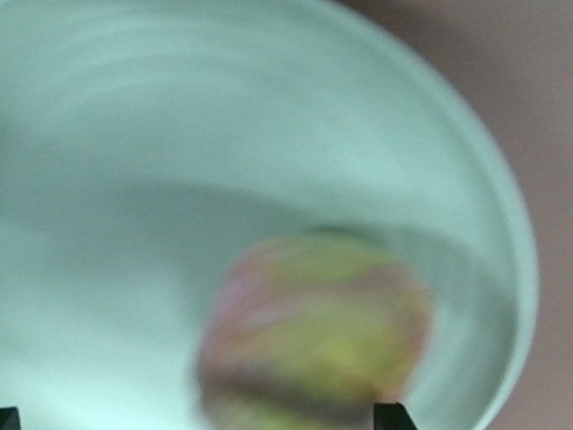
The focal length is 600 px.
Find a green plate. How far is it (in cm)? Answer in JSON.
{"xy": [79, 215], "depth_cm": 21.5}
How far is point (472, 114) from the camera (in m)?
0.163
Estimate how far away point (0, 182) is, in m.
0.213
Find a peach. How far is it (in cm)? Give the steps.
Pixel: (313, 361)
Edge pixels: (211, 318), (399, 397)
Size in pixels = sqrt((399 - 211)^2 + (397 - 318)^2) = 204 px
Physical size ≈ 5.7 cm
Distance from the camera = focal length * physical size / size in pixels = 600 * 5.7 / 204 = 16.8 cm
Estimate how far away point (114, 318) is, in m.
0.234
